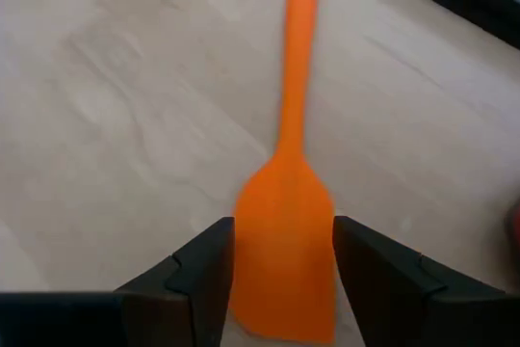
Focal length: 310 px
Input: Rotate this image 180 degrees: would the handle located at (x=295, y=37) then appear lower than the orange spatula located at (x=282, y=297)? Answer in JSON.
Output: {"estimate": "yes"}
Input: If the image were displayed upside down on a monitor, which of the orange spatula located at (x=282, y=297) or the handle located at (x=295, y=37) would a viewer see further down the screen? Answer in JSON.
Output: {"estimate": "the handle"}
Input: Using a depth slice that isolates whichever of the orange spatula located at (x=282, y=297) and the handle located at (x=295, y=37) is nearer, would the slice contain the handle located at (x=295, y=37)? Answer in JSON.
Output: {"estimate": "no"}
